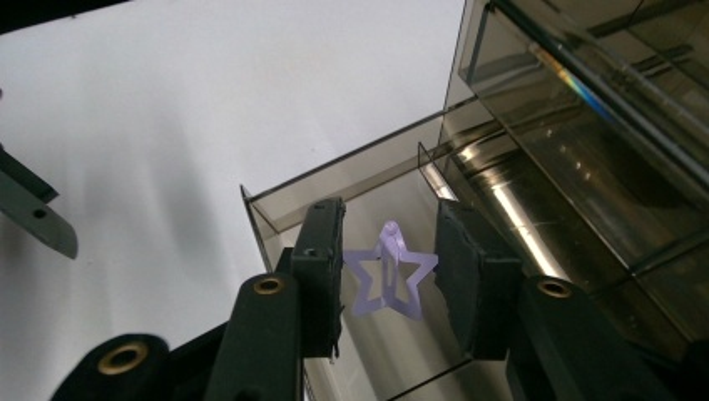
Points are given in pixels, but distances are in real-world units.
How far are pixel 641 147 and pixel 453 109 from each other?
6.6 centimetres

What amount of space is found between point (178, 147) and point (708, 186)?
225 mm

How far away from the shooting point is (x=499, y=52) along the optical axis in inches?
3.96

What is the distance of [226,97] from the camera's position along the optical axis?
231mm

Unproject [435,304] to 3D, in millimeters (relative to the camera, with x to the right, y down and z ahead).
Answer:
(35, 45, 158)

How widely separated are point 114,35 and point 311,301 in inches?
11.88

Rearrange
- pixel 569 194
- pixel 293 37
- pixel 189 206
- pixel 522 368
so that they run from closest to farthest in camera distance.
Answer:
pixel 522 368 < pixel 569 194 < pixel 189 206 < pixel 293 37

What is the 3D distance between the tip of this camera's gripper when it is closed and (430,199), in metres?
0.077

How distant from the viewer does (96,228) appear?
190mm

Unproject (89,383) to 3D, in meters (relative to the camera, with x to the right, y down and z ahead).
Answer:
(-0.036, 0.025, 0.049)

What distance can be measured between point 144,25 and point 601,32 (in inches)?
11.75

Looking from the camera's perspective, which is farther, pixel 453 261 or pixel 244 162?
pixel 244 162

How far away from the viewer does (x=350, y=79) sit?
230 millimetres

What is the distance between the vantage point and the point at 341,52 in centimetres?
24.3

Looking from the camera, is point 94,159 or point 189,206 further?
point 94,159

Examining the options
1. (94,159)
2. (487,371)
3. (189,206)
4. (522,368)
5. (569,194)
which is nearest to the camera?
(522,368)

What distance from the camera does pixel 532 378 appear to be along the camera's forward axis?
65 millimetres

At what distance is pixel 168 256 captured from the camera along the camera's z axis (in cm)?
17.9

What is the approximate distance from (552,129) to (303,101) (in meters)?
0.160

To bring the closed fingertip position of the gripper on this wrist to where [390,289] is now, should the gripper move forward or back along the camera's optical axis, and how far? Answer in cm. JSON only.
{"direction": "back", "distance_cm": 2.6}

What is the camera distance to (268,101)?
0.744 ft

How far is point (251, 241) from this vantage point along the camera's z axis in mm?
180

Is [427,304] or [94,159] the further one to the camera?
[94,159]

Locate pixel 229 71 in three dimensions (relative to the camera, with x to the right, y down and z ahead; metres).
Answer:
(-0.083, -0.087, 0.243)

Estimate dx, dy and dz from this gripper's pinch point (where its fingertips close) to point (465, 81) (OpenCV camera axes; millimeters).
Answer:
(28, -46, 8)

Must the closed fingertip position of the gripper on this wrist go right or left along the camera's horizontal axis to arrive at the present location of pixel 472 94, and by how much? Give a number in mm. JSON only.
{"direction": "right", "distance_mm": 31}

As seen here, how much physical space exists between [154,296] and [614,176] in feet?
0.599
